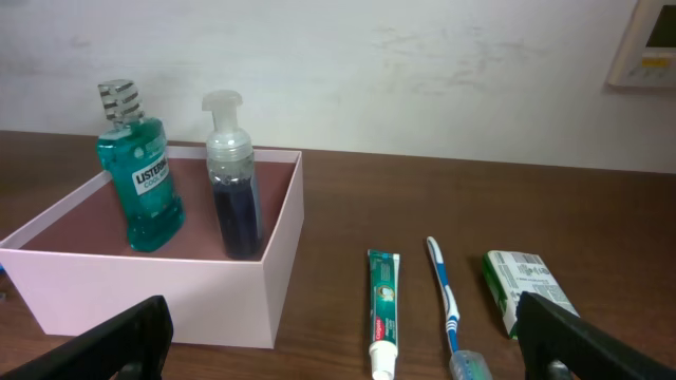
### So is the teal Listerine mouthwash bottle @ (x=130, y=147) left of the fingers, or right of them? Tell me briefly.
Left, that's it.

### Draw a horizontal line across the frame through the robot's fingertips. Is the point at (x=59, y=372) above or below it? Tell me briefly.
The point at (x=59, y=372) appears below the robot's fingertips in the frame.

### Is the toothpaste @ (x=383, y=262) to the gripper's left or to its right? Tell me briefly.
Hmm, right.

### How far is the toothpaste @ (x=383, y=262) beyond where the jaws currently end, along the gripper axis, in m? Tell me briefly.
Estimated 0.215 m.

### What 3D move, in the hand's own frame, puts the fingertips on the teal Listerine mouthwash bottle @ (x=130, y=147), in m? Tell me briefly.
Shift 0.193 m left, 0.026 m down and 0.233 m forward.

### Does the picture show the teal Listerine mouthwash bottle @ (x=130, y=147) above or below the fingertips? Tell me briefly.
The teal Listerine mouthwash bottle @ (x=130, y=147) appears above the fingertips in the picture.

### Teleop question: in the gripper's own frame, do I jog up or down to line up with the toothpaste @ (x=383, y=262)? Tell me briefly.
Shift down.

